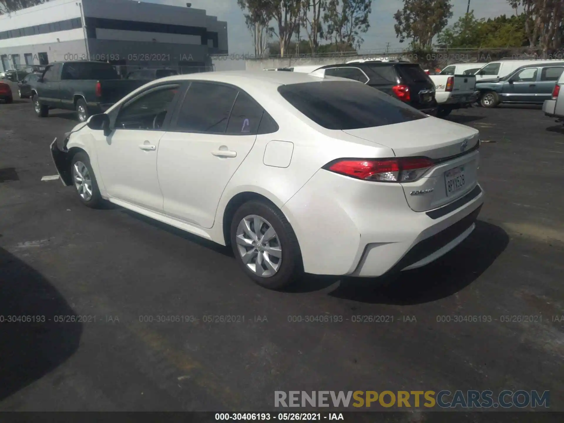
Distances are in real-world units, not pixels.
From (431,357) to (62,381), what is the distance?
87.7 inches

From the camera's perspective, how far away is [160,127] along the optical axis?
4.28 meters

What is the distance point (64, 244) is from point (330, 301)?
112 inches

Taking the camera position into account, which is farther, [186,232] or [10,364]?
[186,232]

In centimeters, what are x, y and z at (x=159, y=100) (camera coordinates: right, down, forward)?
(-128, -116, 468)

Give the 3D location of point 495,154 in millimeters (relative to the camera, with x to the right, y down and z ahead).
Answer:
(4170, -1115, 8727)

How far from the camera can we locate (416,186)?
9.70 feet

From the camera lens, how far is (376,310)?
3.30 m

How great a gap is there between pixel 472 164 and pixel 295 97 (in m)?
1.50

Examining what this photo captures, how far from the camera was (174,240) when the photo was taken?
4.62 m

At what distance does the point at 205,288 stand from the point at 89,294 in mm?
916

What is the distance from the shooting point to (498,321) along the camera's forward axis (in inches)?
124

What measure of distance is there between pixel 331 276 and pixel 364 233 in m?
0.46

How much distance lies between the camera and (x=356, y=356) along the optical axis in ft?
9.21

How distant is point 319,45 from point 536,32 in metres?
30.2

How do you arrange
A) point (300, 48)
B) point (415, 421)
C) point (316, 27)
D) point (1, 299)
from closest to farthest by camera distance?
point (415, 421), point (1, 299), point (316, 27), point (300, 48)

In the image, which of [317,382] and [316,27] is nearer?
[317,382]

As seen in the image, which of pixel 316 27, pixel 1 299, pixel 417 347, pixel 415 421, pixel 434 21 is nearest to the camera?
pixel 415 421

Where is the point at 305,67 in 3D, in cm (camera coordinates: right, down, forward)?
(79, -486, 1505)

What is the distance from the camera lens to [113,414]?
2.38m

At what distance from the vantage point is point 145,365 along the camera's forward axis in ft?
8.99

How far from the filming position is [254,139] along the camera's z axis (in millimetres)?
3412

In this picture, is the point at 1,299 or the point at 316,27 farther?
the point at 316,27
